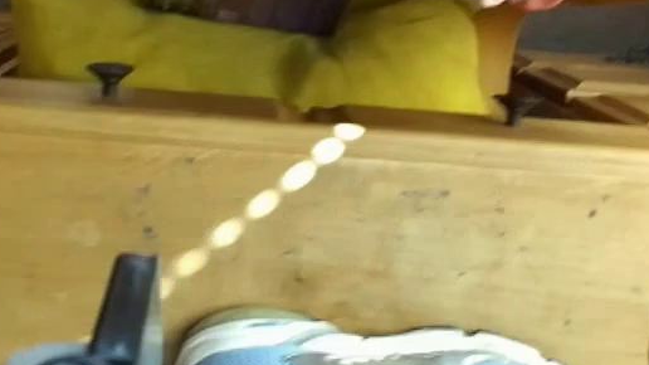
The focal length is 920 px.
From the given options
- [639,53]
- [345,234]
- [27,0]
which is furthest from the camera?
[639,53]

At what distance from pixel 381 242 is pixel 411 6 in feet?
1.004

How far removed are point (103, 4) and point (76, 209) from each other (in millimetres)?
274

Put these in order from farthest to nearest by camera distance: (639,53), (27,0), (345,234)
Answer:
(639,53)
(27,0)
(345,234)

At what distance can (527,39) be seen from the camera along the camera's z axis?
120.8 cm

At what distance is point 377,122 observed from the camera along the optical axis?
560 millimetres

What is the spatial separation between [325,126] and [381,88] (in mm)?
234

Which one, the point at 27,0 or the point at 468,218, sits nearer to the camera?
the point at 468,218

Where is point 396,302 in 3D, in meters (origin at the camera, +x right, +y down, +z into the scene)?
(0.041, 0.071, 0.549)

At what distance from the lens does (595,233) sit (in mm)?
550

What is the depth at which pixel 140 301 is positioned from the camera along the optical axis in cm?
13.5

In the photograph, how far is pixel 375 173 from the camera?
0.527m

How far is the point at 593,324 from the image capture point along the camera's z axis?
56.5 cm

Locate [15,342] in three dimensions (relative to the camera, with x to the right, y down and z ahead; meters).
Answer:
(-0.185, 0.096, 0.535)

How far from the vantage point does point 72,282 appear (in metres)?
0.528

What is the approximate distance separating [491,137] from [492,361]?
0.418 feet

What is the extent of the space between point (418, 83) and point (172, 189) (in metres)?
0.309

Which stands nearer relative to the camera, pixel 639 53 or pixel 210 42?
pixel 210 42

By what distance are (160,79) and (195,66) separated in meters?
0.032

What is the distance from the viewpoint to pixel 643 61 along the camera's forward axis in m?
1.168

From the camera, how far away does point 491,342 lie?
0.544 metres

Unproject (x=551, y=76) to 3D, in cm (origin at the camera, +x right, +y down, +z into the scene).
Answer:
(22.5, -10.7, 95.5)
